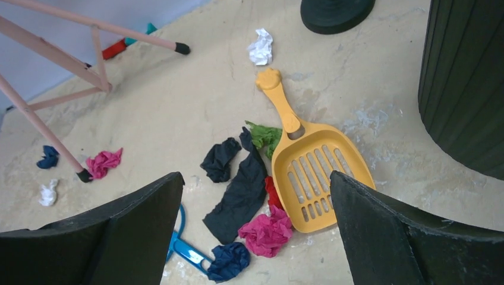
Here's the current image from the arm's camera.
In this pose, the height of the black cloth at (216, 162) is 0.02m.
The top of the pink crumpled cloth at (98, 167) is 0.03m above the floor.
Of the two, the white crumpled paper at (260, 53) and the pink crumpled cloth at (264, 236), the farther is the white crumpled paper.
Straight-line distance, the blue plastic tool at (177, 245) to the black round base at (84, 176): 0.25m.
